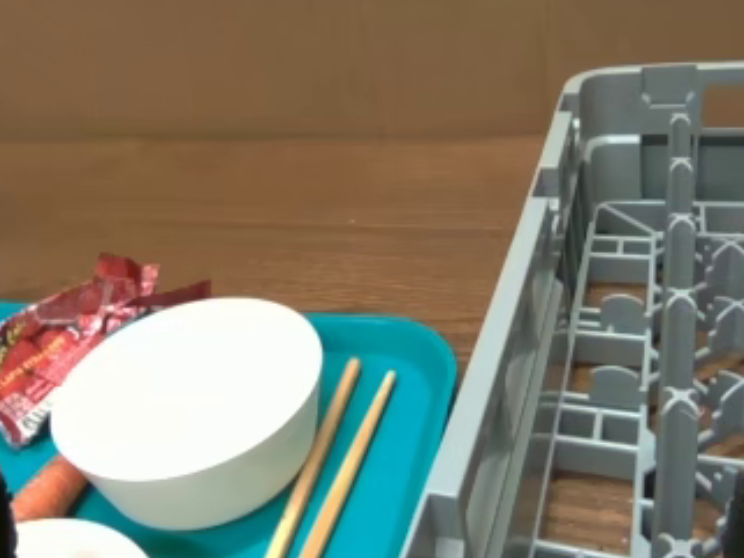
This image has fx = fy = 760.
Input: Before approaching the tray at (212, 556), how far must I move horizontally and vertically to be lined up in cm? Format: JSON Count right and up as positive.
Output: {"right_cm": -6.4, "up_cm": -17.7}
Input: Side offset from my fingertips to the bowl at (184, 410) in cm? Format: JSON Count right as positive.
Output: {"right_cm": -8.1}
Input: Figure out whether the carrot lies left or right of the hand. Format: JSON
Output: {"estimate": "left"}
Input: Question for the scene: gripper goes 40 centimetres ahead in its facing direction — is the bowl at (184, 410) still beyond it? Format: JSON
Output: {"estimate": false}
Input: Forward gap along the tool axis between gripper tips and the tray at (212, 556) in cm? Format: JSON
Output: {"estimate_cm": 14.8}
